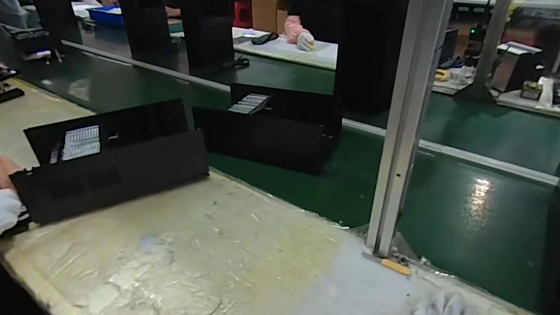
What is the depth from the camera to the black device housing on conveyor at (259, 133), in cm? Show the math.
Edges: (192, 112), (341, 131)
Actual span across the line of sight ≈ 40.6 cm
Span in the image = √((341 − 192)² + (131 − 112)²) = 150 px
Focal length ≈ 340 px
Depth = focal length × actual span / span in the image = 340 × 40.6 / 150 = 92.0 cm
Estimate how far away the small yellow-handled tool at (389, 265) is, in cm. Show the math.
Edges: (362, 253), (411, 273)
Actual span across the line of sight ≈ 9.1 cm
Span in the image = √((411 − 362)² + (273 − 253)²) = 53 px
Depth = focal length × actual span / span in the image = 340 × 9.1 / 53 = 58.4 cm
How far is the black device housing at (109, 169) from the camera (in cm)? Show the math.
Edges: (11, 181), (202, 133)
Actual span across the line of sight ≈ 44.6 cm
Span in the image = √((202 − 11)² + (181 − 133)²) = 197 px
Depth = focal length × actual span / span in the image = 340 × 44.6 / 197 = 77.0 cm
